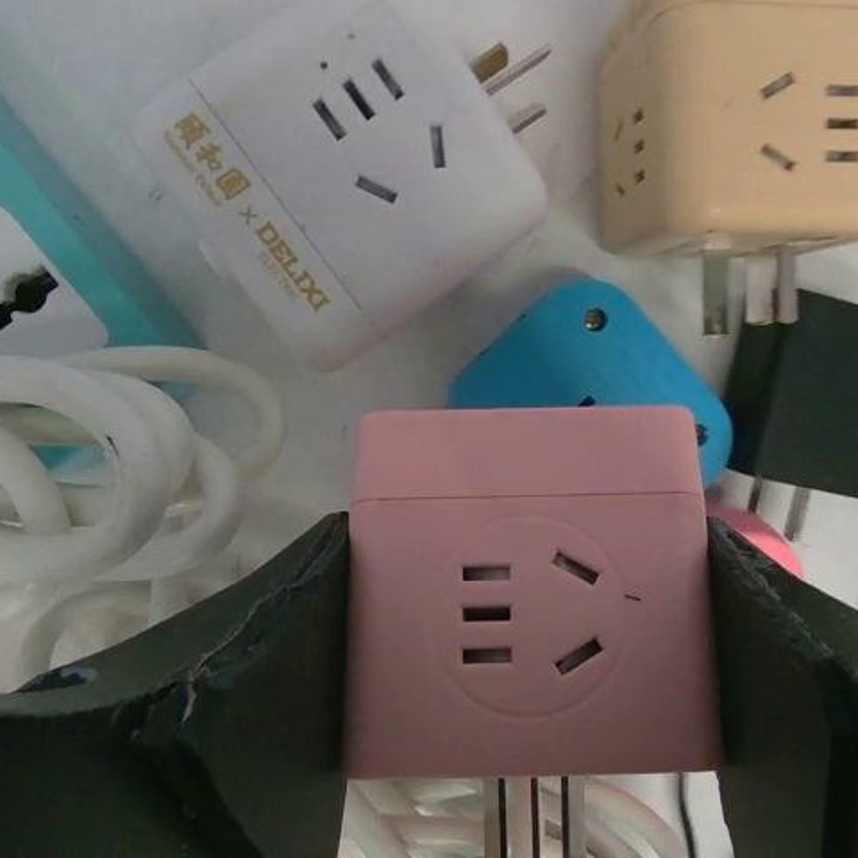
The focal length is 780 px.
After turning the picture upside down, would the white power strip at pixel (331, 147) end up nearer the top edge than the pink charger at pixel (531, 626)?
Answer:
no
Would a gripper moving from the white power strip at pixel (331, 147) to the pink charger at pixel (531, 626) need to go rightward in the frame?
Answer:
yes
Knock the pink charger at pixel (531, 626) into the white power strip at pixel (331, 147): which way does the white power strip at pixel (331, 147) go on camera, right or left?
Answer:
left
